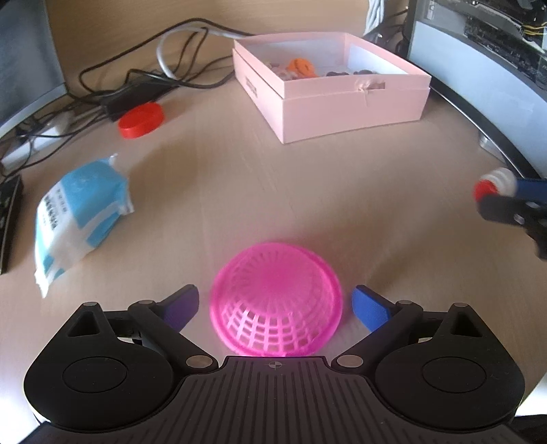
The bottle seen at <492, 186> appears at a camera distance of 12.5 centimeters.
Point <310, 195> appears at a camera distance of 20.6 centimeters.
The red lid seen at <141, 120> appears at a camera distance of 26.6 centimeters.
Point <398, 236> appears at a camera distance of 18.2 centimeters.
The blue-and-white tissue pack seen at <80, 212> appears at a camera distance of 15.3 centimeters.
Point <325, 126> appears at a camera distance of 24.3 centimeters.
